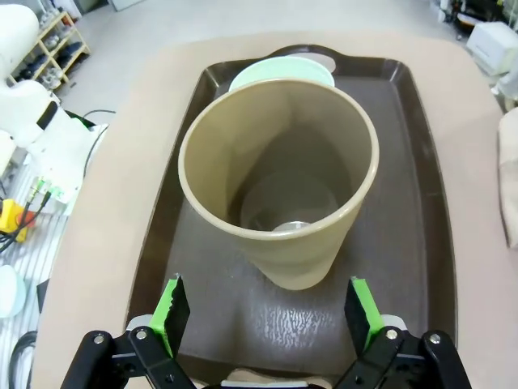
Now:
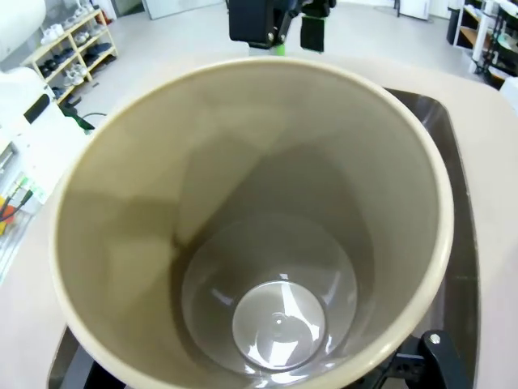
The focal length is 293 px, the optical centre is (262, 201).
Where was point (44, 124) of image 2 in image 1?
[55, 128]
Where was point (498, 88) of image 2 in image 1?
[467, 35]
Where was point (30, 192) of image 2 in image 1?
[48, 193]
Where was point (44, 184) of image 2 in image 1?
[61, 183]
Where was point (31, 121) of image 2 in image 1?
[43, 128]
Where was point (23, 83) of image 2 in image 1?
[30, 95]
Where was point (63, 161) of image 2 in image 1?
[77, 159]
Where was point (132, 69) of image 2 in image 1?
[107, 63]
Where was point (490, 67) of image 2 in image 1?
[458, 15]
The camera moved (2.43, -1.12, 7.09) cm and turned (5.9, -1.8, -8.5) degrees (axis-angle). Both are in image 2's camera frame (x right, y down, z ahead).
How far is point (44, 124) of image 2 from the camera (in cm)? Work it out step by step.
Match in image 1: (55, 128)
Lens distortion: too large to triangulate
Depth by eye ≈ 38.9 cm
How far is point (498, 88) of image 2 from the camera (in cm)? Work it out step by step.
Match in image 1: (467, 35)
Lens distortion: too large to triangulate
Depth by eye ≈ 164.5 cm
